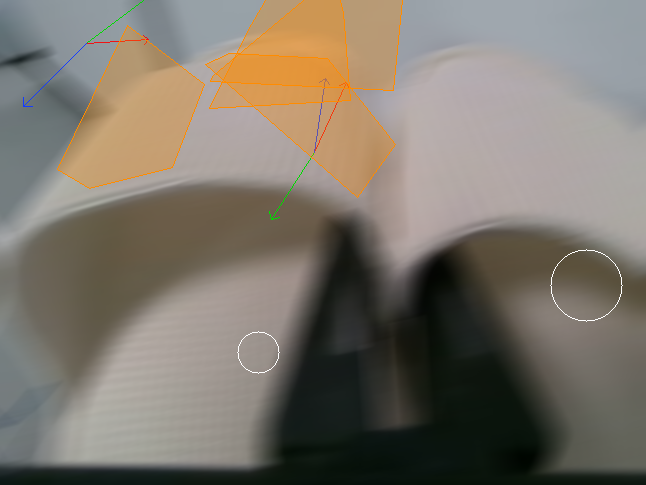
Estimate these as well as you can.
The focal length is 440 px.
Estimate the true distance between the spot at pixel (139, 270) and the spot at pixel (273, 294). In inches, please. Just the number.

3

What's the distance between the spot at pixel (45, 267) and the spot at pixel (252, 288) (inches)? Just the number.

3

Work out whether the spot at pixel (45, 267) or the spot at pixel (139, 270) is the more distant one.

spot at pixel (139, 270)

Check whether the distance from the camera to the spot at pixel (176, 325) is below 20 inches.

yes

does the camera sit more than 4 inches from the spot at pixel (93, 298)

yes

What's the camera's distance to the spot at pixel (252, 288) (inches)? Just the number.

8

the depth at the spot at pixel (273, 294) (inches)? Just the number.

8

